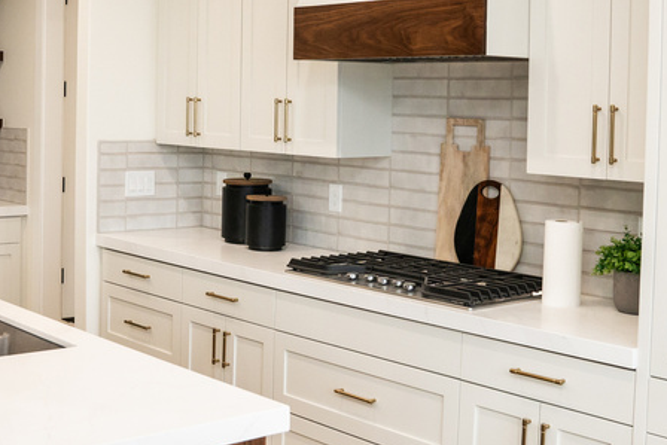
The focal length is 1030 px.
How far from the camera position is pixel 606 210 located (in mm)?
3491

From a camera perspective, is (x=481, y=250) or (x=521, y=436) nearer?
(x=521, y=436)

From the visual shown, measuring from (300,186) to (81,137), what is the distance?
1.02 m

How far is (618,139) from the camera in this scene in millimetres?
3147

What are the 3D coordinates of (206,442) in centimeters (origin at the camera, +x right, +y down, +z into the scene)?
(-24, 40, 191)

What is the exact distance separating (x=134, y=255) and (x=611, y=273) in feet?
6.88

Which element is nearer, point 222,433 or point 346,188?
point 222,433

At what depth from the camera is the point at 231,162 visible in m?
4.93

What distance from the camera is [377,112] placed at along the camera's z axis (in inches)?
162

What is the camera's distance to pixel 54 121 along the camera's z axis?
17.9 ft

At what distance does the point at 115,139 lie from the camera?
15.4ft

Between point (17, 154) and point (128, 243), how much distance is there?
1.52 metres

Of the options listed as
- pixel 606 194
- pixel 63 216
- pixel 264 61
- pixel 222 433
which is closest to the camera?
pixel 222 433

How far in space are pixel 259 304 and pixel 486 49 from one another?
4.27 feet

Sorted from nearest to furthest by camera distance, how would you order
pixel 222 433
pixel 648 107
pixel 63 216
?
pixel 222 433, pixel 648 107, pixel 63 216

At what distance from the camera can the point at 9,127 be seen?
18.7 ft

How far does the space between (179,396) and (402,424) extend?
1.51 m

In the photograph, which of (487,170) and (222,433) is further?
(487,170)

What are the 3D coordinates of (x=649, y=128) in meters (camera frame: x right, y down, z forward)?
(0.81, -0.25, 2.78)

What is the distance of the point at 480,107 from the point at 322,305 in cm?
93

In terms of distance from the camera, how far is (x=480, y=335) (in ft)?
10.4

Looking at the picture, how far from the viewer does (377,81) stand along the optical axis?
4.09 m

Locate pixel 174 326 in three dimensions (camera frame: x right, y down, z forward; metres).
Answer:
(-0.66, 0.43, 4.29)
